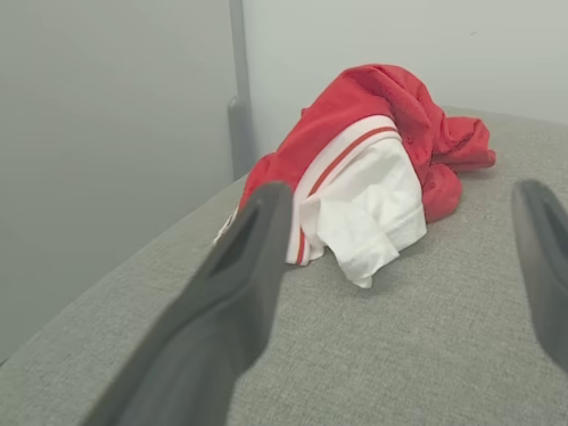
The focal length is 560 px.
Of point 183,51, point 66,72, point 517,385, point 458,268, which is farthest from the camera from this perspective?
point 183,51

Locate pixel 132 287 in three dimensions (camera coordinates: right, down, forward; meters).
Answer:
(-0.094, 0.047, 0.397)

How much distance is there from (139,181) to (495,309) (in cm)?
65.0

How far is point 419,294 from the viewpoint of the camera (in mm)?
323

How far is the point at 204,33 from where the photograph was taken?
2.867ft

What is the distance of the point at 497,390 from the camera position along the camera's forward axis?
26.2cm

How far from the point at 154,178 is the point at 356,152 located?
586mm

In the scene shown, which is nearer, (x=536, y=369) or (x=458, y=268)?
(x=536, y=369)

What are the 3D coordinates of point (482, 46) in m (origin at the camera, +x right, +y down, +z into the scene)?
(0.265, -0.229, 0.712)

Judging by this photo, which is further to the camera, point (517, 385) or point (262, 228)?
point (517, 385)

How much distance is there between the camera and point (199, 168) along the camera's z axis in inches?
37.90

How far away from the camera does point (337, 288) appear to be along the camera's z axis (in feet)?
1.119

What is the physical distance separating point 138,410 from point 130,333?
297 mm

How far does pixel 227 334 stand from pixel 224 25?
0.886 m

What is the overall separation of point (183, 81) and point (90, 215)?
9.07 inches

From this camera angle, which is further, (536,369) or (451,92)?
(451,92)

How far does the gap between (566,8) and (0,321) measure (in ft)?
2.550

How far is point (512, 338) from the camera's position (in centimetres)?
28.2

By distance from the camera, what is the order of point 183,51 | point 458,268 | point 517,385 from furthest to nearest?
point 183,51 → point 458,268 → point 517,385

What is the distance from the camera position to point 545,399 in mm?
252

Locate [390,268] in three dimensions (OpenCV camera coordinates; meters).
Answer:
(0.065, 0.034, 0.345)

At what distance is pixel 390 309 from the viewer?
0.318 metres

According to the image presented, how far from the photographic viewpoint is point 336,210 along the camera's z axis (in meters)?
0.332
